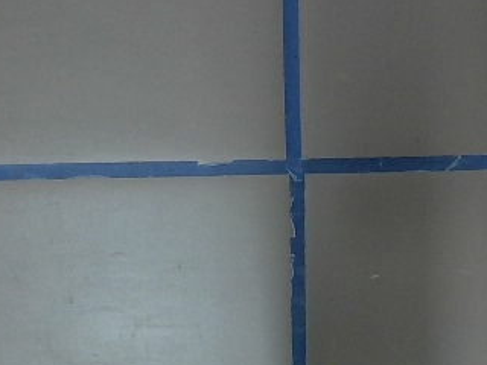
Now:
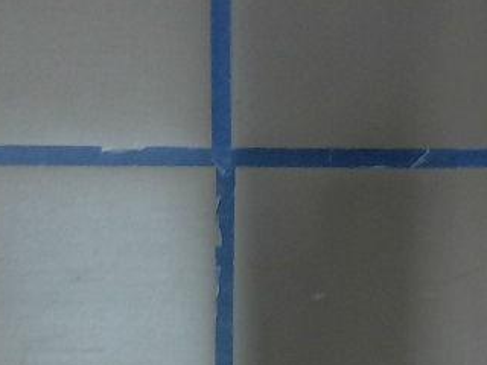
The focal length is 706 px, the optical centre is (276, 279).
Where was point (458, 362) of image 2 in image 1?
out of view
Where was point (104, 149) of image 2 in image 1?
[200, 163]
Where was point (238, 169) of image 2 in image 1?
[307, 176]
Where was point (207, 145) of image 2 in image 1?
[282, 157]
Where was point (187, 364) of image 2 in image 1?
[268, 336]
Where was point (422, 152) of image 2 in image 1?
[454, 158]
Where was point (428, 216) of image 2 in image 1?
[461, 208]
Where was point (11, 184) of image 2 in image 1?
[127, 193]
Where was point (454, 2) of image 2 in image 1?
[475, 38]
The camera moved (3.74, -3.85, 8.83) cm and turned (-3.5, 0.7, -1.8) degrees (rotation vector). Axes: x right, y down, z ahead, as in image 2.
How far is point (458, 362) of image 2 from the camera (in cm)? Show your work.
Match in image 1: out of view, so can't triangulate
Depth: about 40.2 cm
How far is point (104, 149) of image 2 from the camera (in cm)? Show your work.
Match in image 1: (200, 163)
Lens distortion: small
With the camera's turn undone = (200, 163) rotated by (3.5, -0.7, 1.8) degrees = (195, 116)
Disparity in x = 195 - 104 = 91 px
Pixels from centre = 195 - 276 = -81 px
Depth = (focal length * move right - pixels from centre * move ahead) / disparity = (706 * 3.74 - (-81) * 8.83) / 91 = (2640.44 - (-715.23)) / 91 = 3355.67 / 91 = 36.9 cm
